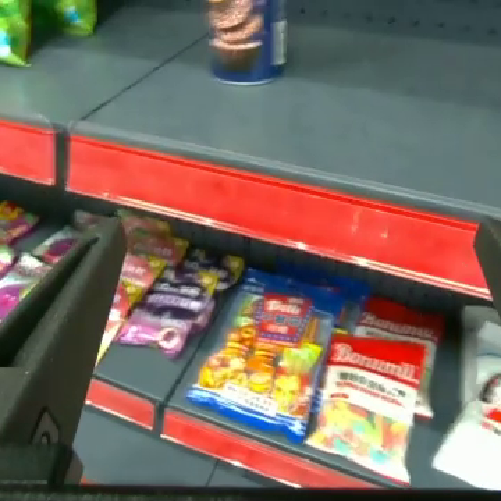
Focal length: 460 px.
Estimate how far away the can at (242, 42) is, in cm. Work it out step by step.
Physical span ≈ 6.2 cm
Edge pixels: (209, 42), (285, 42)
Span in the image = 285 - 209 = 76 px
Depth = focal length × physical span / span in the image = 460 × 6.2 / 76 = 37.5 cm
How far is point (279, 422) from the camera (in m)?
0.566
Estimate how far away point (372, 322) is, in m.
0.701
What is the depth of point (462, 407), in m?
0.606
